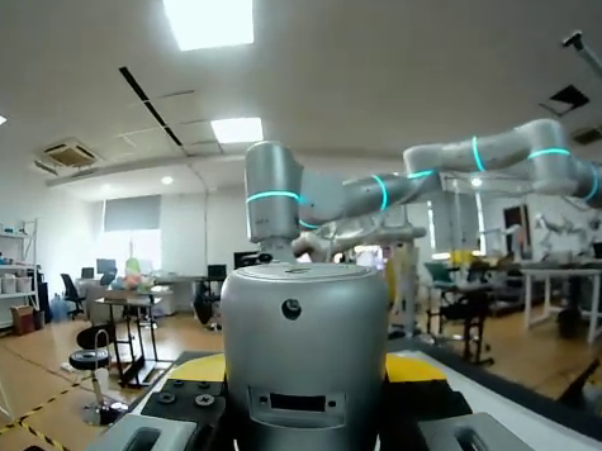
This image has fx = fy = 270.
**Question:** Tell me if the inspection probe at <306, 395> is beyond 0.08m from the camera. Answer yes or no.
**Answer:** No

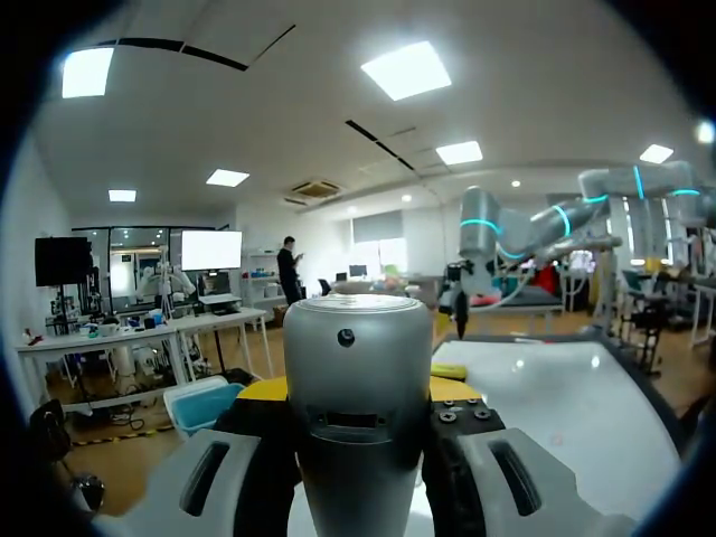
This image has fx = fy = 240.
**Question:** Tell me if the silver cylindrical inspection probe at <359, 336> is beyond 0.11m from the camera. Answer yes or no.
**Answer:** No

